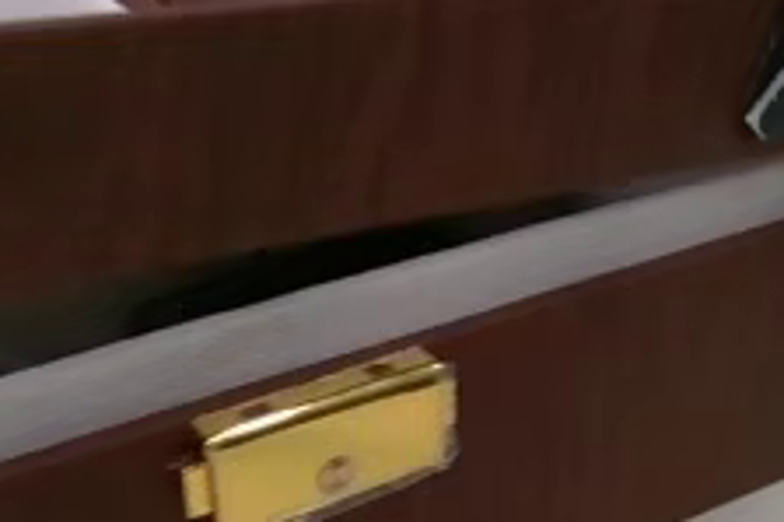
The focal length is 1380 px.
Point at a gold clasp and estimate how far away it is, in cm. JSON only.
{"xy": [292, 457], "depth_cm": 16.3}
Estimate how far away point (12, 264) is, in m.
0.144
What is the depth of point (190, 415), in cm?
16.1
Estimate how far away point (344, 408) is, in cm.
16.5
